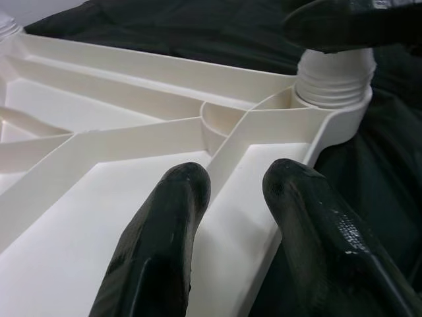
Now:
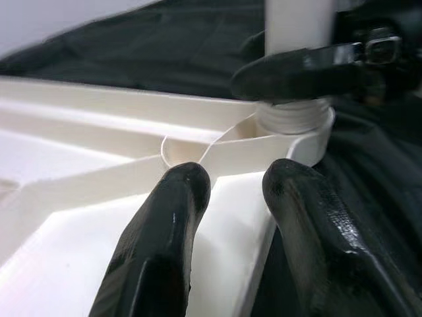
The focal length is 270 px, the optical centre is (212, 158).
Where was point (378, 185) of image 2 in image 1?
[406, 166]
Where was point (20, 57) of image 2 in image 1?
[58, 19]
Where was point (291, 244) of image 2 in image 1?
on the gripper
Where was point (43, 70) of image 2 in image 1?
[81, 33]
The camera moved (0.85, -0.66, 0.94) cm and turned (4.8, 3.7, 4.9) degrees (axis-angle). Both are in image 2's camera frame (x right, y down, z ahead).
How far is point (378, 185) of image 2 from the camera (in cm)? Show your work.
Same point in image 1: (406, 166)
Lens distortion: small
Corrected for the turn = (406, 166) rotated by (-4.8, -3.7, -4.9) degrees = (382, 173)
Parallax in y = 173 - 185 = -12 px
Pixels from centre = 173 - 158 = 15 px
Depth = (focal length × move down - pixels from centre × move ahead) / parallax = (270 × (-0.66) - 15 × 0.94) / (-12) = (-178.2 - 14.1) / (-12) = -192.3 / (-12) = 16.0 cm
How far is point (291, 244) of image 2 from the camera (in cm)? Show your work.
Same point in image 1: it moves with the camera, so can't triangulate
Depth by eye ≈ 7.3 cm
